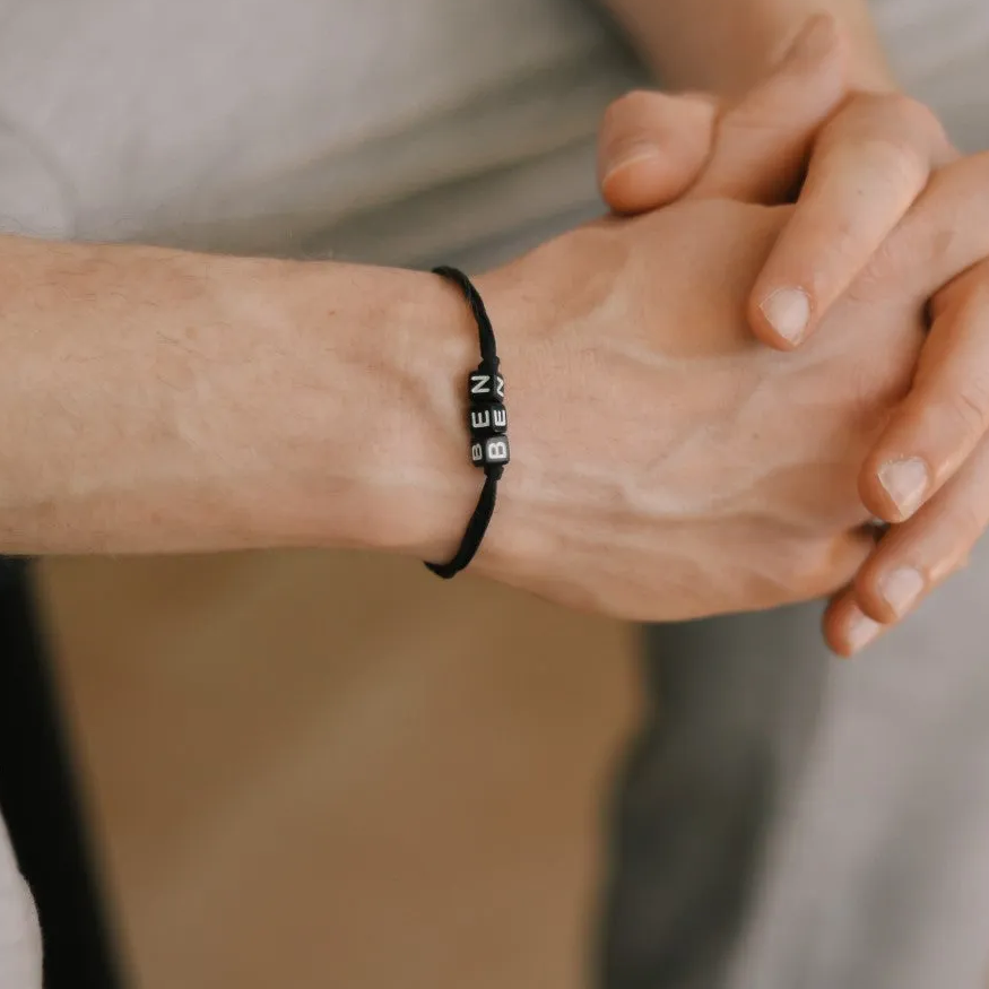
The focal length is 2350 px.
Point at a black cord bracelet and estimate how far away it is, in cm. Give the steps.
Position in the image: (482, 426)
Edge pixels: (465, 275), (465, 565)
Size in the image = 565 - 275 = 290 px
True size ≈ 6.2 cm
Distance = focal length * true size / size in the image = 2350 * 6.2 / 290 = 50.2 cm
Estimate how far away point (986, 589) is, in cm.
63.3
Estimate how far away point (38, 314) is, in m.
0.468
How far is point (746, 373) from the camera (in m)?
0.525
